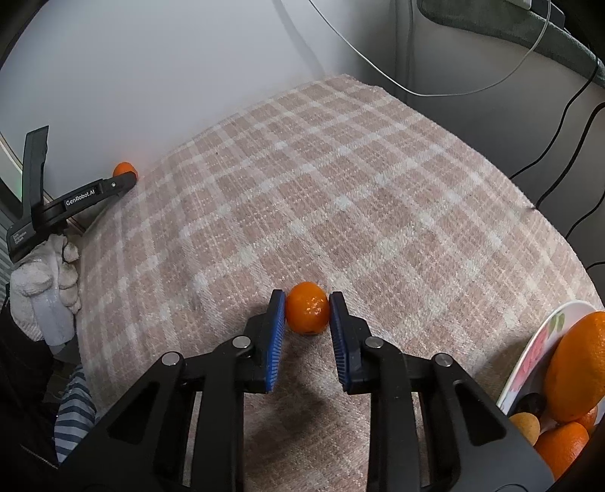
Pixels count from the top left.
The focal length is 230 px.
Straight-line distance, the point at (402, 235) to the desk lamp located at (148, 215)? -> There isn't a desk lamp in this view.
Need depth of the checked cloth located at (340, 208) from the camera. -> Roughly 17 cm
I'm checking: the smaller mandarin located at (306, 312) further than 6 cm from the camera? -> Yes
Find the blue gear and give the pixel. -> I can't answer that: there isn't a blue gear in the photo.
